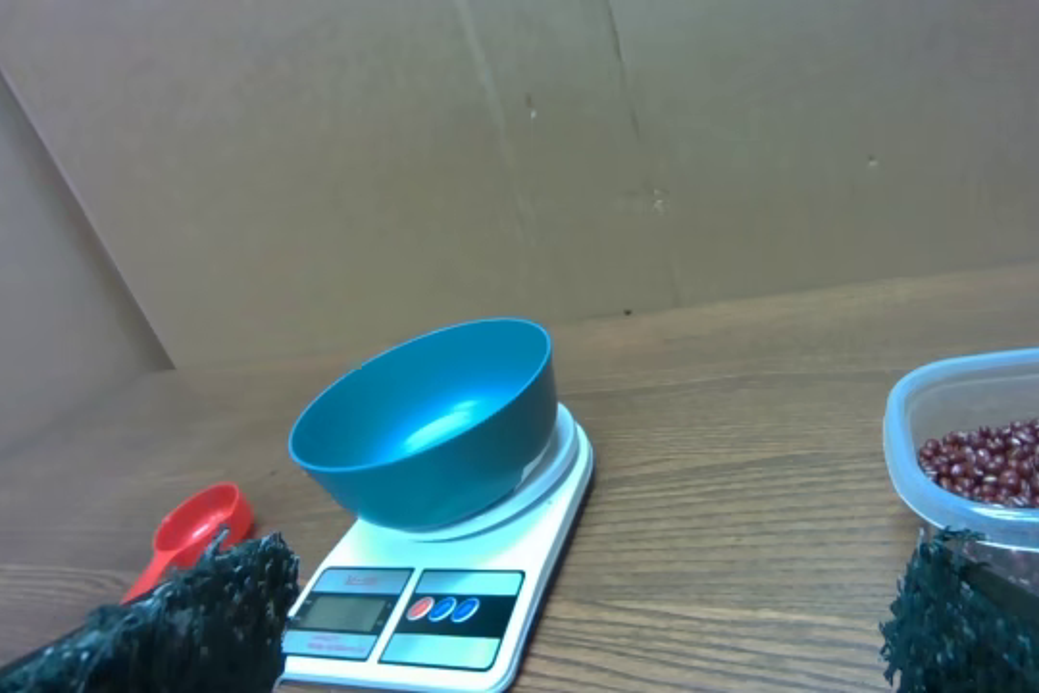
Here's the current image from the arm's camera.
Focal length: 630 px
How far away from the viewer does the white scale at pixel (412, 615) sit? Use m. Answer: 0.333 m
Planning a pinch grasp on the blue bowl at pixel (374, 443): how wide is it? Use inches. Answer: 5.3 in
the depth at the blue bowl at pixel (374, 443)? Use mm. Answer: 435 mm
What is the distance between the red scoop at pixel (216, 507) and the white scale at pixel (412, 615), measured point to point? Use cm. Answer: 25.7 cm
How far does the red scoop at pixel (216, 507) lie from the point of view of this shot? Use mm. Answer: 490 mm
